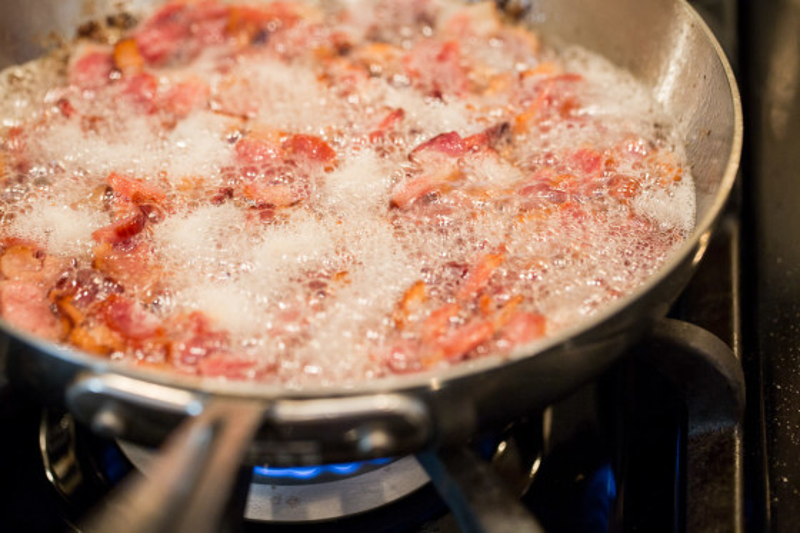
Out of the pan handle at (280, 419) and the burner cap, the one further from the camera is the burner cap.
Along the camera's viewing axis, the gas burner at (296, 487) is 39.3 cm out.
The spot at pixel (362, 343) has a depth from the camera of 36.7 cm.
